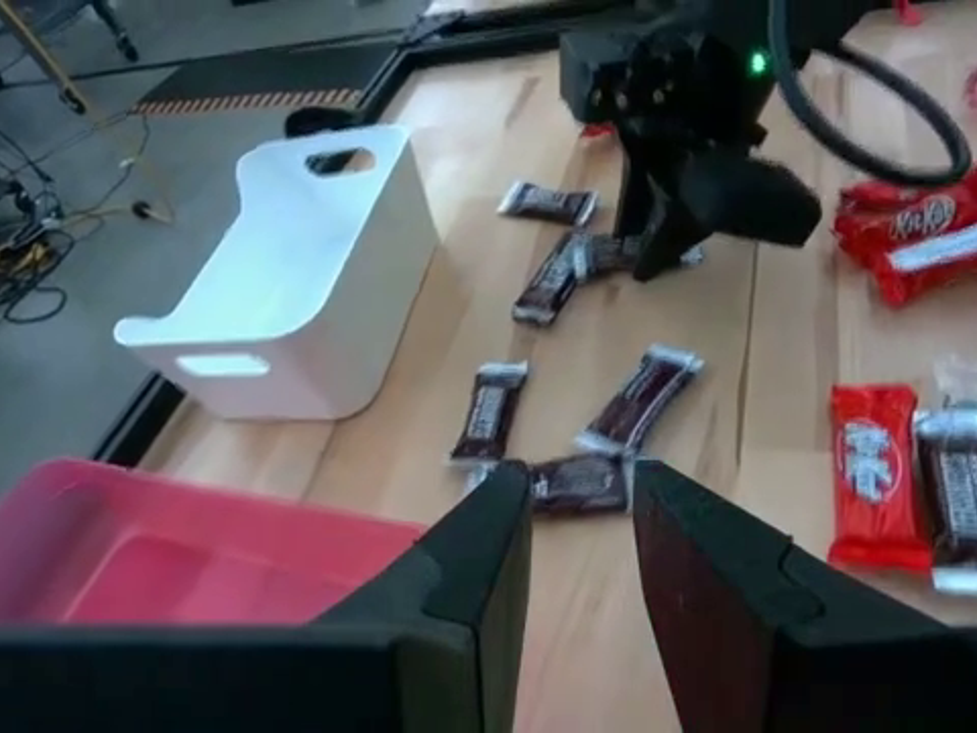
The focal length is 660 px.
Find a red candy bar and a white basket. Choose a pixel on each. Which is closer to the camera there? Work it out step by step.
Red candy bar: pixel (880, 530), depth ≈ 26.2 cm
White basket: pixel (275, 339), depth ≈ 32.9 cm
Compare the depths: 26.2 < 32.9
Closer: red candy bar
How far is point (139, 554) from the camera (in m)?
0.366
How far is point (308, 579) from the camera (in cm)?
32.7
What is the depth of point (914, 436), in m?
0.279
